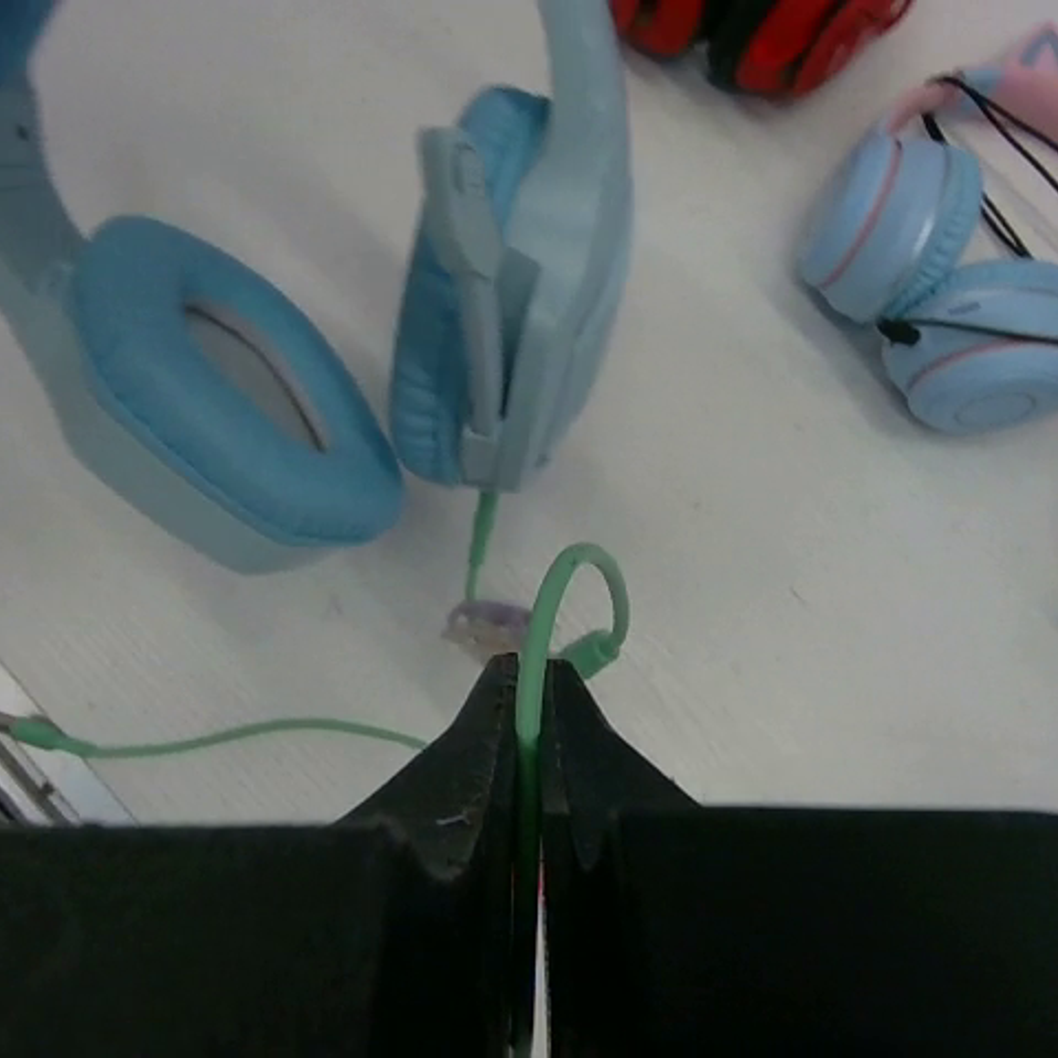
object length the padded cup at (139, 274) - 113 mm
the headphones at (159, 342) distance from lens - 228 mm
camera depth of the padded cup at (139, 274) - 236 mm
